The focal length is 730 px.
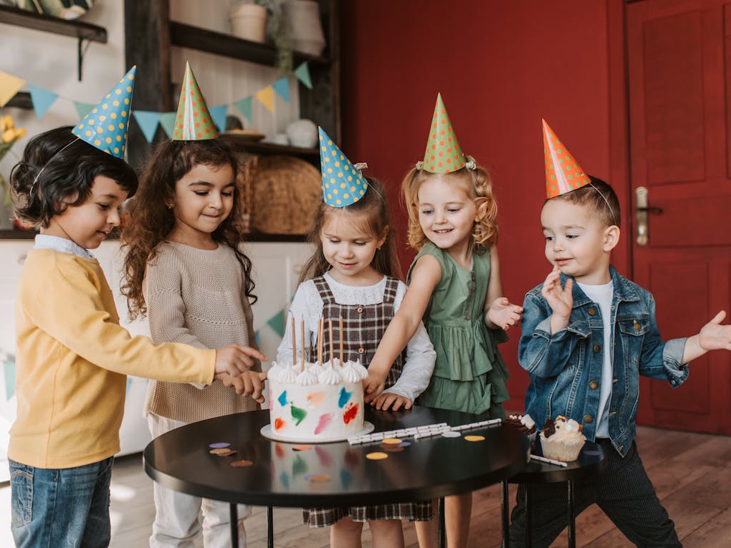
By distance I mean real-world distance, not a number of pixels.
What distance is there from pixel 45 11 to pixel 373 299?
2110 millimetres

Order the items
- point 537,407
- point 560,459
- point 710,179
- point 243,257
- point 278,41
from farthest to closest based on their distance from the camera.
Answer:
point 278,41
point 710,179
point 243,257
point 537,407
point 560,459

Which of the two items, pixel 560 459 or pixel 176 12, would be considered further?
pixel 176 12

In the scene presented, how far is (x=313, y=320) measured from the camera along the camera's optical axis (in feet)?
5.10

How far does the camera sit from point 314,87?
13.0 ft

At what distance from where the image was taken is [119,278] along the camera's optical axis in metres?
2.66

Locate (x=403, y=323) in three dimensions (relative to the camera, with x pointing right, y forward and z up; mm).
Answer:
(77, 1463, -100)

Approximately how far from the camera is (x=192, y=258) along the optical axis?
1601 mm

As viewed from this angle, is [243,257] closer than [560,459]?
No

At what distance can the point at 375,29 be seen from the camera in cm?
402

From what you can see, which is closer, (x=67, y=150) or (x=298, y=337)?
(x=67, y=150)

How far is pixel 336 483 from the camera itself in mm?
833

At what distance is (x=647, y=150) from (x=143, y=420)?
238cm

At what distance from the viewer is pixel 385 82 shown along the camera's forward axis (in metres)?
3.99

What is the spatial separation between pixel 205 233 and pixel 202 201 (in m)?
0.11

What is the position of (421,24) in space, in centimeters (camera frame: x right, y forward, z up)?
(30, 382, 131)

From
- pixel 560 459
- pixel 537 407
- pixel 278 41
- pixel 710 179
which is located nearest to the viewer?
pixel 560 459

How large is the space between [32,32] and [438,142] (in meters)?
2.14

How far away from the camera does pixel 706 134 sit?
303 centimetres

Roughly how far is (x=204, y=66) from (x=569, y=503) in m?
3.03

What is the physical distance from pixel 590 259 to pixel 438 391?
1.42 feet

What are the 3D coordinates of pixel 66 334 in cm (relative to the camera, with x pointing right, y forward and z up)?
(-46, 112, -9)

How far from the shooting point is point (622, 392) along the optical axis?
1426mm
